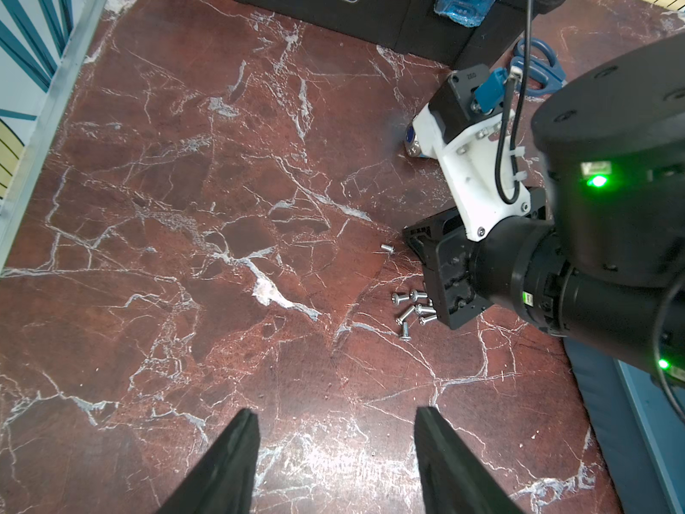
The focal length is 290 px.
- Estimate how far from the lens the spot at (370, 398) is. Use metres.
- 0.266 m
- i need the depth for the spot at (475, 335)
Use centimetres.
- 29.1 cm
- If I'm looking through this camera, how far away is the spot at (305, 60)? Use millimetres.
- 314 mm
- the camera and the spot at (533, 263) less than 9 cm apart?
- no
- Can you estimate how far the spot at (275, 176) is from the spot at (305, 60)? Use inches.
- 5.2 in
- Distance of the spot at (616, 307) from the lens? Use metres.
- 0.127 m
